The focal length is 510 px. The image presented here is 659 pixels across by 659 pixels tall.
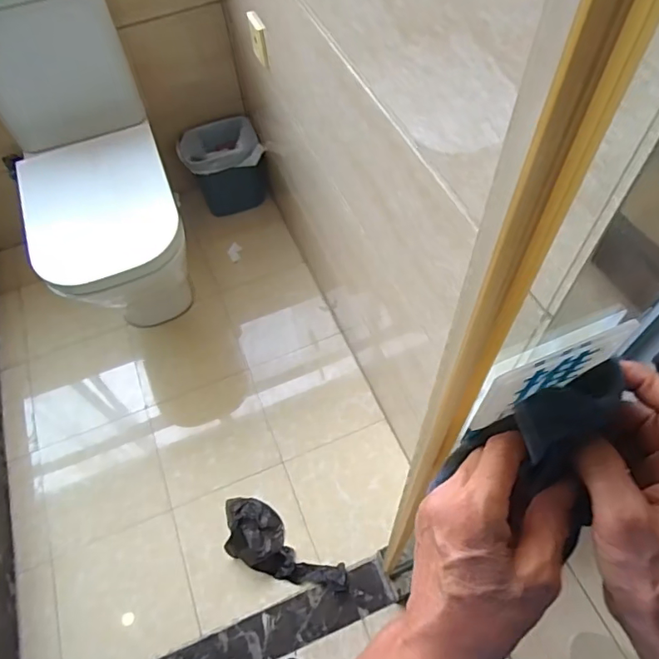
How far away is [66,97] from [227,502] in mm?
1047

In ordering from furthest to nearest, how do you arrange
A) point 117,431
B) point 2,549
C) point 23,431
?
point 117,431 > point 23,431 > point 2,549

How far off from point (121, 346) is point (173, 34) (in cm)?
93.2

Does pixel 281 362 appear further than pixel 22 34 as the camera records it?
Yes

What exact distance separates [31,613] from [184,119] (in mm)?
1400

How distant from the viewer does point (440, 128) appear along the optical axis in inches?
20.66

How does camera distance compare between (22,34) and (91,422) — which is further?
(91,422)

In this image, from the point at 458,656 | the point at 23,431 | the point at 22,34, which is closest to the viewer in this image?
the point at 458,656

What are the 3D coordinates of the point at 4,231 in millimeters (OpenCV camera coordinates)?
(-981, -295, 1531)

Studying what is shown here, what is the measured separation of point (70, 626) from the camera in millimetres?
1157

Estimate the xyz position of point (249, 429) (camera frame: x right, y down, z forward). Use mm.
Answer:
(-221, 276, 1395)

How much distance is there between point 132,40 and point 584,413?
1568 millimetres

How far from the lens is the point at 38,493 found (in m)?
1.383

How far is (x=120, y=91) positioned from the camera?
1.240 meters

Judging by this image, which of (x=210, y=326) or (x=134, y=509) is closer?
(x=134, y=509)

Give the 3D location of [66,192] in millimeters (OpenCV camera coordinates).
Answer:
(-605, -315, 1165)

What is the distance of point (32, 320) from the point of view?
1.537 metres

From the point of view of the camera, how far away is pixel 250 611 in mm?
1143

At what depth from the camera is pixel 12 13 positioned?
3.378ft

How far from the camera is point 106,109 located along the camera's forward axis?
1.249 m

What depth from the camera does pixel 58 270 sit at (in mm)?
1123

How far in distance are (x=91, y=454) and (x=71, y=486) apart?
0.102 m

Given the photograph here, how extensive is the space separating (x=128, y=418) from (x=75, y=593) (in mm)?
529
